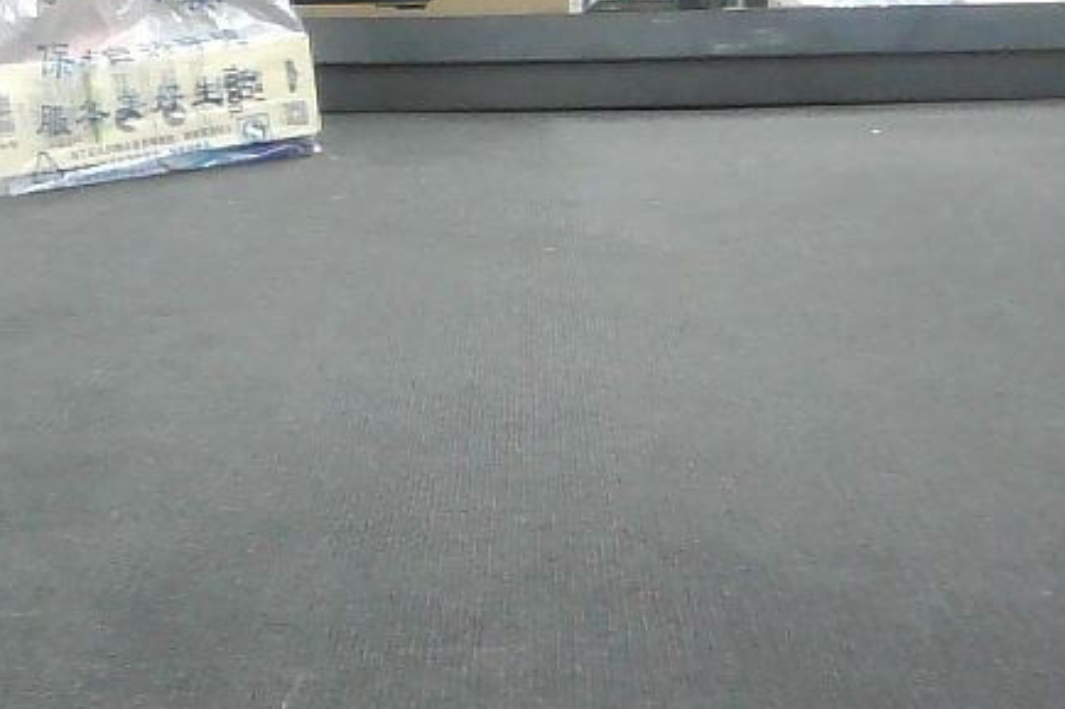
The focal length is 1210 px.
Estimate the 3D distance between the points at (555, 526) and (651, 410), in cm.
10.1
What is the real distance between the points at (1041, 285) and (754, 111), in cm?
46.6
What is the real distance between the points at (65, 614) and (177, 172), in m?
0.570
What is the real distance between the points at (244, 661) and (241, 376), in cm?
20.9
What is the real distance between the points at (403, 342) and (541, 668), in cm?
25.6
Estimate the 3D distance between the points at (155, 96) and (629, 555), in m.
0.610
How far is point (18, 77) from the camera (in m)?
0.785
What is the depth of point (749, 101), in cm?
102.6
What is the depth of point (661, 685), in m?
0.307
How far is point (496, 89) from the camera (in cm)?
104.1
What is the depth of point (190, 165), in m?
0.854
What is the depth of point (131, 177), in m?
0.836
